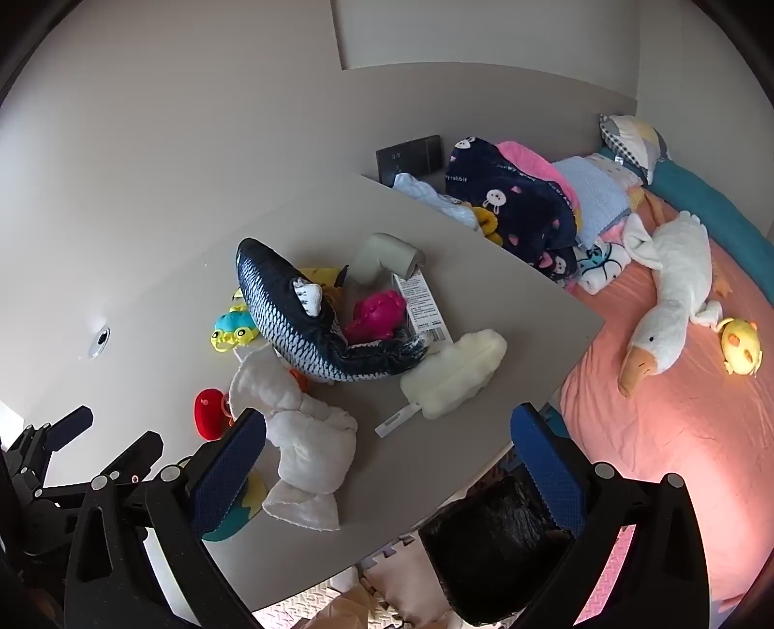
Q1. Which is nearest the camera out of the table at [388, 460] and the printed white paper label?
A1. The table.

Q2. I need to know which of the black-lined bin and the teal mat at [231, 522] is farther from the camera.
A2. The black-lined bin.

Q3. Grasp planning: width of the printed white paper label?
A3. Approximately 2.8 cm.

